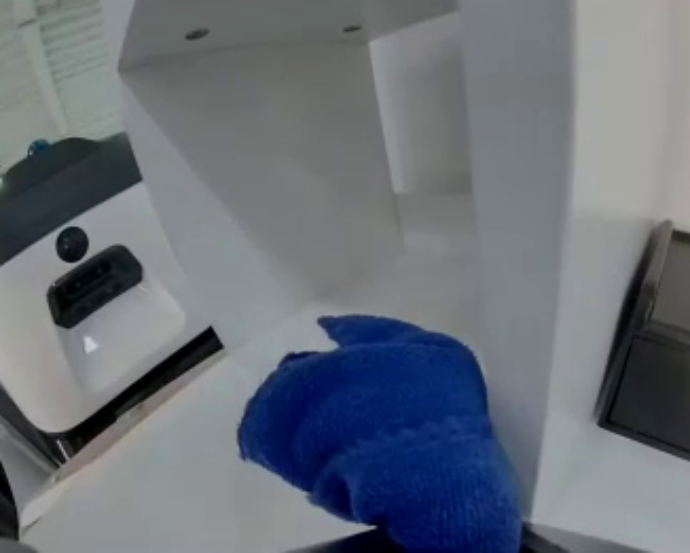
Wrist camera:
<question>How far back from the lens is the blue cloth located at x=411, y=454, in inches? Just the number.</question>
<answer>2.6</answer>
<question>How far is the spot at pixel x=640, y=378 from me, looking through this camera, in inches? Just the number.</question>
<answer>3.5</answer>
<question>Tell me how far into the scene the spot at pixel x=426, y=195 sits, measured from the camera. Measure in inches. Just the number.</question>
<answer>13.6</answer>
<question>please estimate depth for the spot at pixel x=473, y=304
Measure in inches. Just the number.</question>
<answer>9.7</answer>
<question>what depth is the spot at pixel x=437, y=329 at
Measure in inches. Just the number.</question>
<answer>9.1</answer>
<question>If I'm looking through this camera, how far away is the spot at pixel x=225, y=176, in inches? Just the number.</question>
<answer>10.8</answer>
